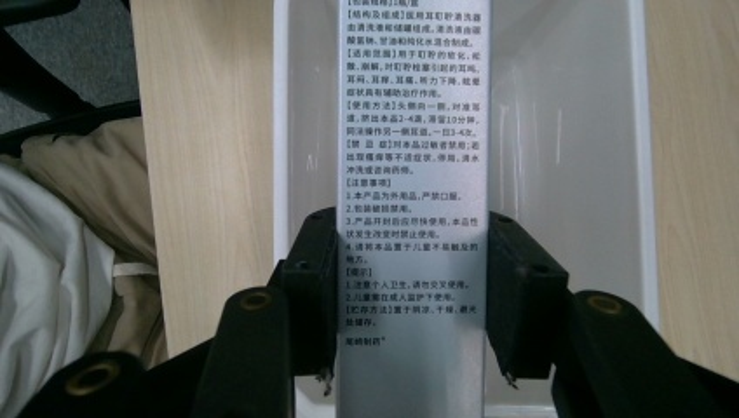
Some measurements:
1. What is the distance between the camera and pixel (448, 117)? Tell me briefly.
Pixel (448, 117) sits 9.3 cm from the camera.
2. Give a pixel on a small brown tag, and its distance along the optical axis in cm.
The camera can't see the small brown tag from here.
